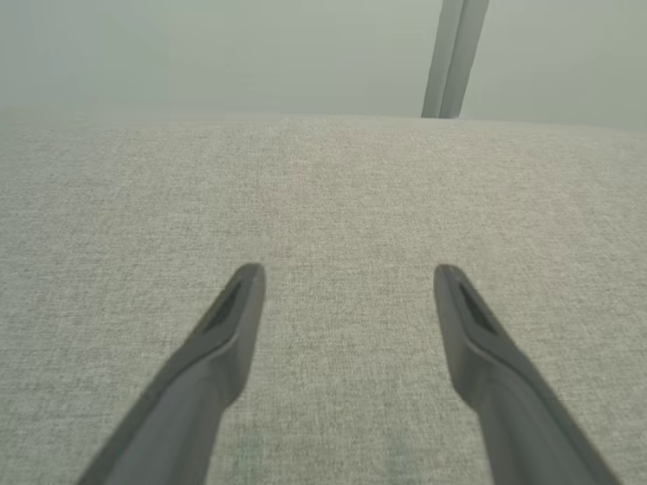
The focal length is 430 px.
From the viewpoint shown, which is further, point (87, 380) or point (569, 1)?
point (569, 1)

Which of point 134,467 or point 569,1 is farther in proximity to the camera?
point 569,1

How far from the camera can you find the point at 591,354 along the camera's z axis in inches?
6.52

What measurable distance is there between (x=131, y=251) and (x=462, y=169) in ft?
0.65

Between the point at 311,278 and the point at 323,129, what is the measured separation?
0.491 ft

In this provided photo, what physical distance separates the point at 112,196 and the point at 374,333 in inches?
6.33

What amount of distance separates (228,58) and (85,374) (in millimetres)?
552

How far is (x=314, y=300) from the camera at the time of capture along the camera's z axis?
0.18 meters

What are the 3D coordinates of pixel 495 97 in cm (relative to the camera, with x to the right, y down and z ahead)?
(28.5, -23.9, 69.7)

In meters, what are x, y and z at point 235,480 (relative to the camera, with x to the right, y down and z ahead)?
(-0.026, 0.072, 0.126)

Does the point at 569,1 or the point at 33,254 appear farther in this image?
the point at 569,1

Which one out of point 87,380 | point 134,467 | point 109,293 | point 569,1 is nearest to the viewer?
point 134,467

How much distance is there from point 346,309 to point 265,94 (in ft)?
1.77

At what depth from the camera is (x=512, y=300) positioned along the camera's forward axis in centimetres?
18.5

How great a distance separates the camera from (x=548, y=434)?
2.56 inches

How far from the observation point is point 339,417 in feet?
0.47

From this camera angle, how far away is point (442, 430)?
0.459 feet

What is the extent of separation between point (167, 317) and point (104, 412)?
42mm

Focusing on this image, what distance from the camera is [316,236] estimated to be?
21.2 centimetres

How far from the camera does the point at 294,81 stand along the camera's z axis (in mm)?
640

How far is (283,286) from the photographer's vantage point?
185mm

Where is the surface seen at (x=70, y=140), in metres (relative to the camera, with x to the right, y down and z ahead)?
(-0.163, -0.066, 0.278)

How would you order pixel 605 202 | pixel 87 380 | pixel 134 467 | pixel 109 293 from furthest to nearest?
1. pixel 605 202
2. pixel 109 293
3. pixel 87 380
4. pixel 134 467
